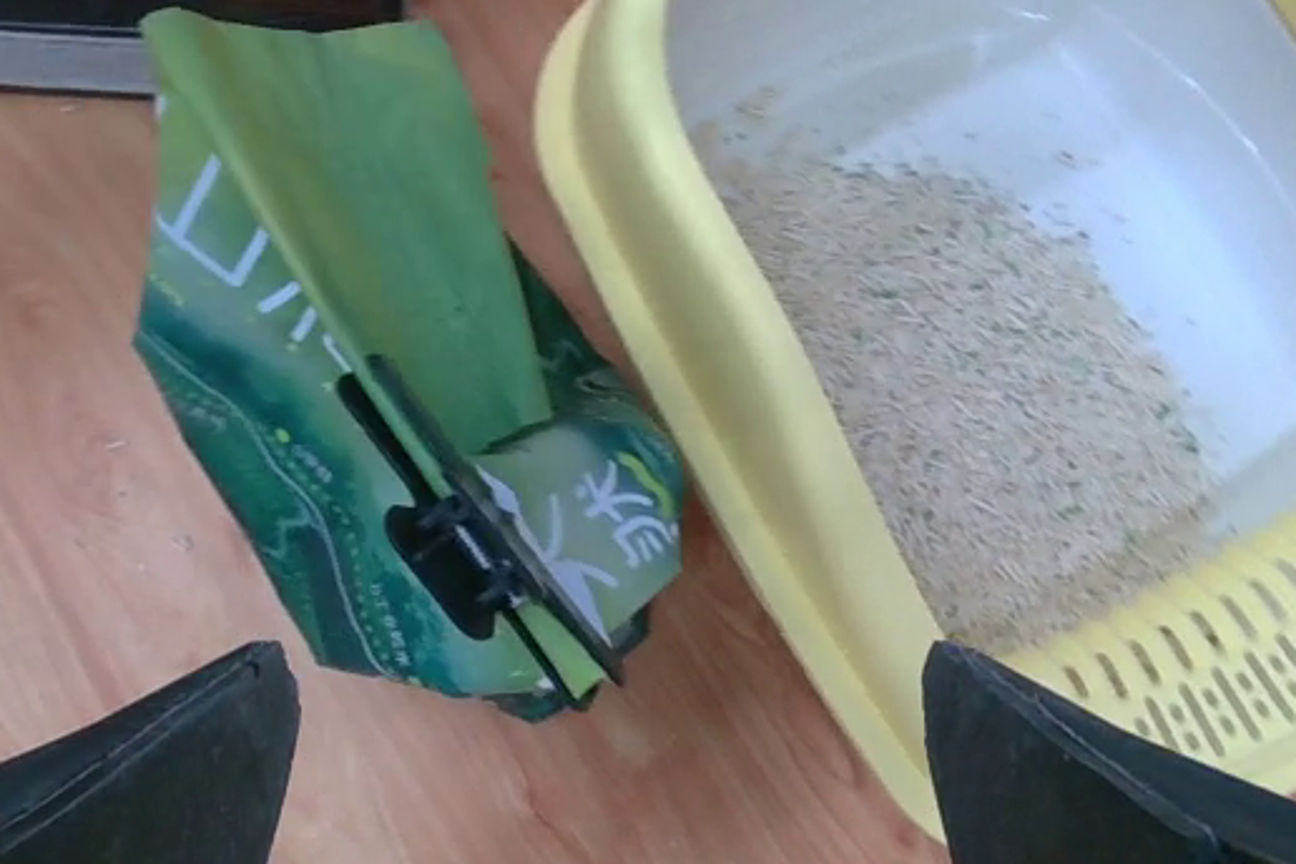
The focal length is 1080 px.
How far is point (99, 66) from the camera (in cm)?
44.3
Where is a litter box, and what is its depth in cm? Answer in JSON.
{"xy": [1211, 99], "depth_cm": 44.0}
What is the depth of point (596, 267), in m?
0.376
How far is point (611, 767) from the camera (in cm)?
43.7
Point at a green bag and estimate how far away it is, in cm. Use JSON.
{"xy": [440, 463], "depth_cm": 25.4}
